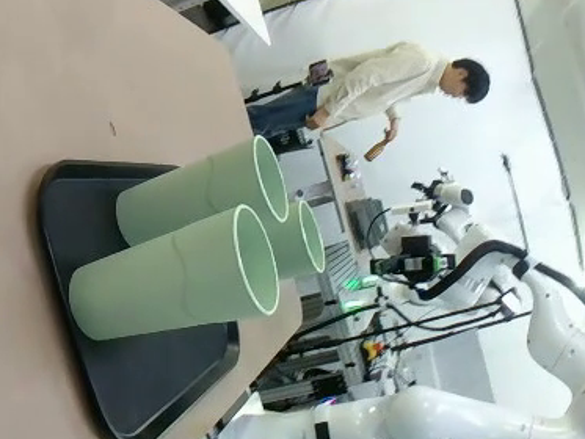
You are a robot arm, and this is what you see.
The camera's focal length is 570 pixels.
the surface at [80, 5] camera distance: 57.0 cm
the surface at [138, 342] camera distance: 51.9 cm
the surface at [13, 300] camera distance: 36.9 cm
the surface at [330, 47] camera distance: 308.4 cm
